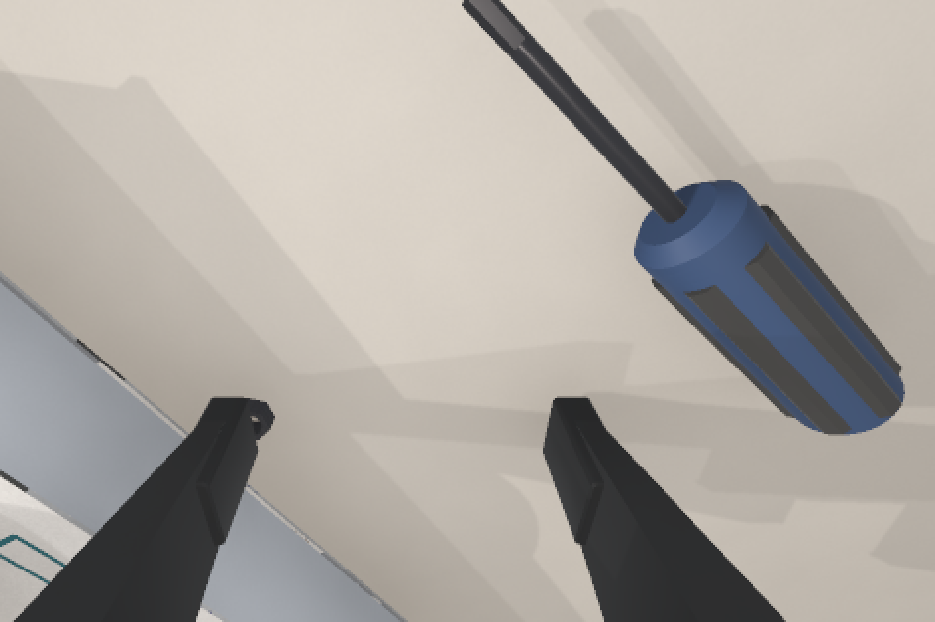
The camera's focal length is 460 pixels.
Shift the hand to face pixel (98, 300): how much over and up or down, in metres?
Left: 0.072 m, up: 0.032 m.
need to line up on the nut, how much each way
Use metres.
Left: 0.036 m, up: 0.000 m.
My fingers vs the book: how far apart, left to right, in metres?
Left: 0.077 m.
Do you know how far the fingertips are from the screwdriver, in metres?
0.077 m.
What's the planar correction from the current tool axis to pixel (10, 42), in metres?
Left: 0.069 m, up: 0.084 m.
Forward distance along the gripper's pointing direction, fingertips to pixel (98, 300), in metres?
0.008 m.
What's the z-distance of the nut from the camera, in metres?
0.121 m.
